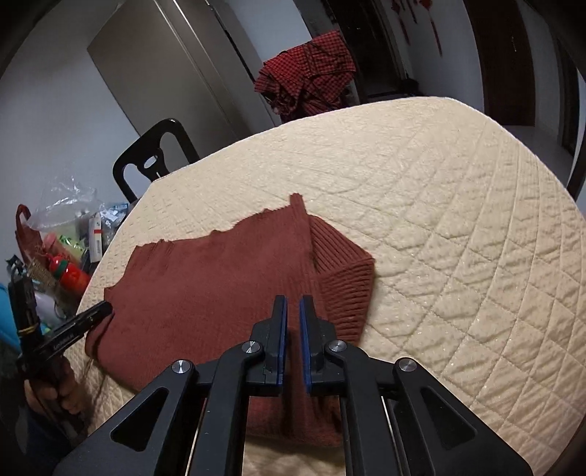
[request] how far is it the surface at <209, 248> to the surface at <448, 275>
A. 81 centimeters
B. 43 centimeters
C. 23 centimeters
D. 152 centimeters
[reply] C.
[request] If I drew a straight line from the surface at <453, 304> to the surface at <417, 289>, how long would it be?
A. 6 centimeters
B. 1 centimeter
C. 12 centimeters
D. 3 centimeters
[reply] D.
[request] Under 50 centimeters from the camera, the surface at <209, 248>?
A. Yes
B. No
[reply] A.
[request] Measure the surface at <451, 325> to the surface at <98, 215>, straight line.
A. 36 centimeters
B. 74 centimeters
[reply] B.
[request] how much further back is the surface at <448, 275> compared to the surface at <451, 325>
A. 2 centimeters
B. 1 centimeter
[reply] A.
[request] what depth is the surface at <379, 387> at
A. 1 centimeter
B. 6 centimeters
C. 4 centimeters
D. 2 centimeters
[reply] B.
[request] Please report the distance between the lens and the surface at <453, 304>.
A. 4 centimeters
B. 7 centimeters
C. 11 centimeters
[reply] C.
